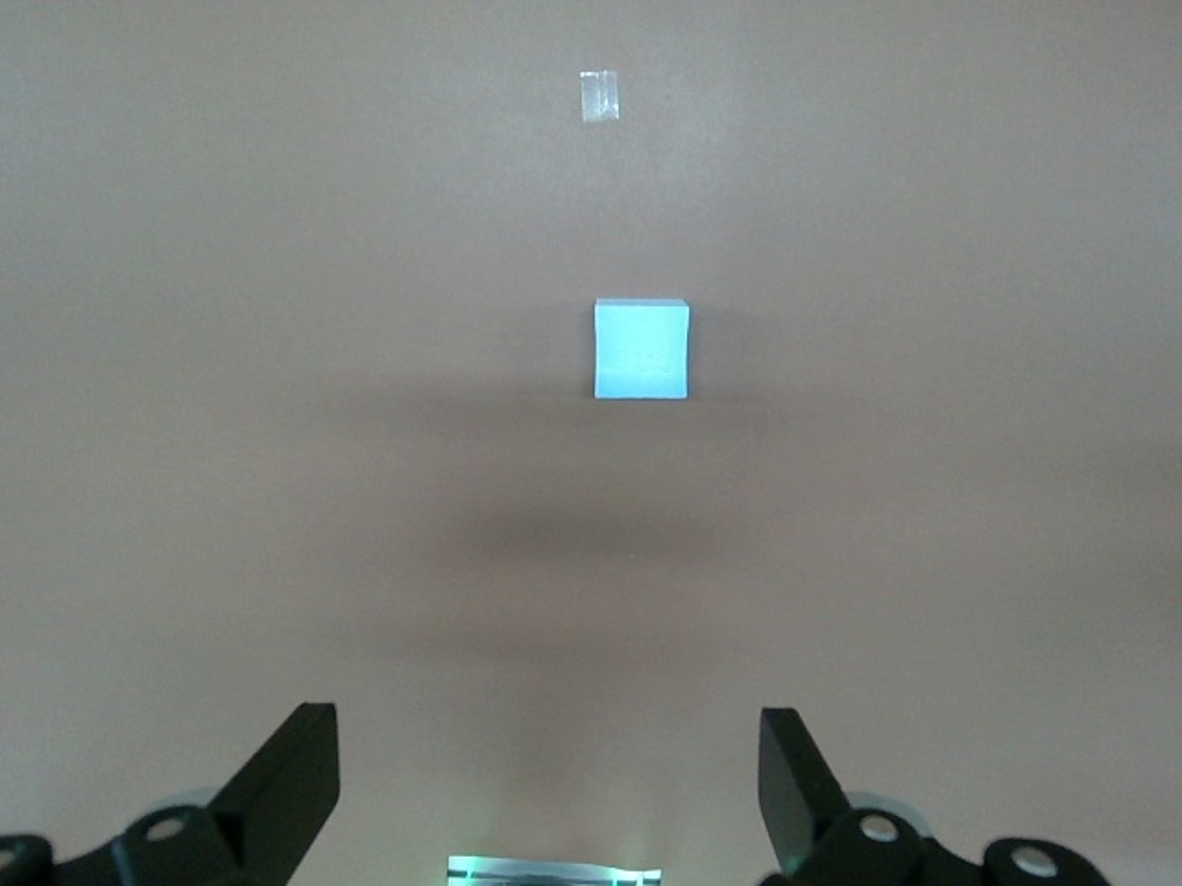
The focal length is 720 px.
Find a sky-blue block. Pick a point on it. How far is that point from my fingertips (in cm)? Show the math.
Where the fingertips would meet: pixel (551, 721), depth ~ 16.4 cm
Sky-blue block: pixel (641, 333), depth ~ 47.0 cm
Ahead = object depth - fingertip depth = 47.0 - 16.4 = 30.6 cm
Right of the fingertips ~ 4.0 cm
Down from the fingertips ~ -14.0 cm
Total distance = sqrt(ahead**2 + right**2 + down**2) = sqrt(30.6**2 + 4.0**2 + (-14.0)**2) = 33.9 cm
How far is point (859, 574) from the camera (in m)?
0.559
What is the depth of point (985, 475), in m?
0.535
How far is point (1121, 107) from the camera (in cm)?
46.0
